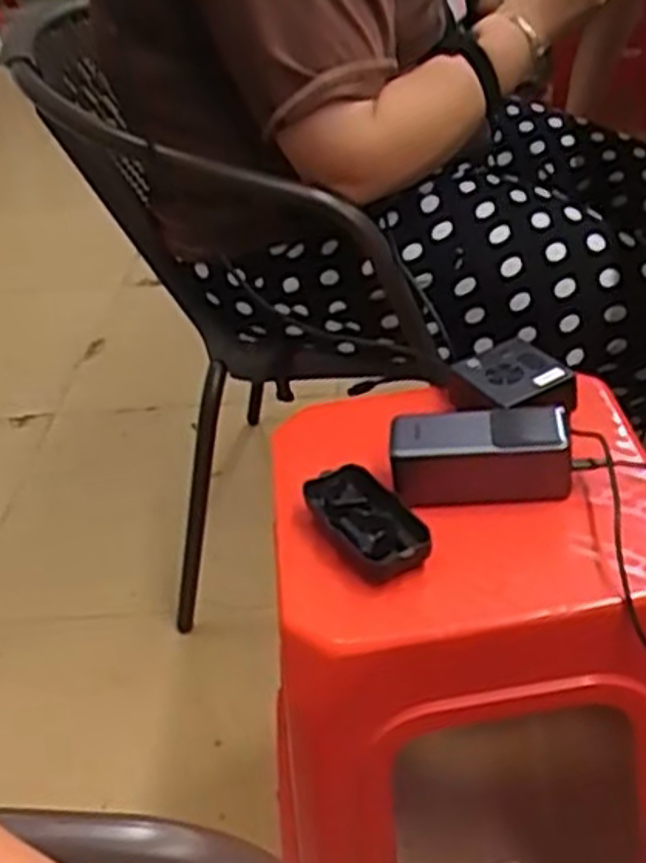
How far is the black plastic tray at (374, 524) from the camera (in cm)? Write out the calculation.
Edge pixels: (316, 476), (412, 570)
True size ≈ 9.6 cm
Size in pixels = √((412 − 316)² + (570 − 476)²) = 134 px
Focal length ≈ 990 px
Distance = focal length × true size ÷ size in pixels = 990 × 9.6 ÷ 134 = 70.9 cm
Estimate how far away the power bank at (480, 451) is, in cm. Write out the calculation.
Edge pixels: (389, 460), (570, 450)
True size ≈ 13.6 cm
Size in pixels = √((570 − 389)² + (460 − 450)²) = 181 px
Distance = focal length × true size ÷ size in pixels = 990 × 13.6 ÷ 181 = 74.4 cm
